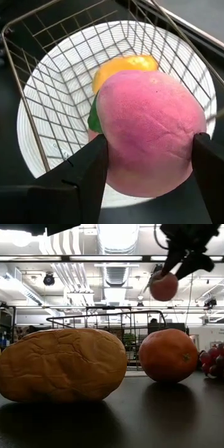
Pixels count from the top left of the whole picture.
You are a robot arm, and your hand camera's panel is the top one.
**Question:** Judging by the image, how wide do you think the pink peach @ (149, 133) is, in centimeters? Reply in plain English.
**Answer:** In reality, the pink peach @ (149, 133) is 4.6cm wide.

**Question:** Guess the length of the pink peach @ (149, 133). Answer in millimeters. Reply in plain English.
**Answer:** In the real world, the longest dimension of the pink peach @ (149, 133) is about 69mm.

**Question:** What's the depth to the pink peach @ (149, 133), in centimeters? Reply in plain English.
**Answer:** Looking through the camera, the pink peach @ (149, 133) is about 9.8cm away.

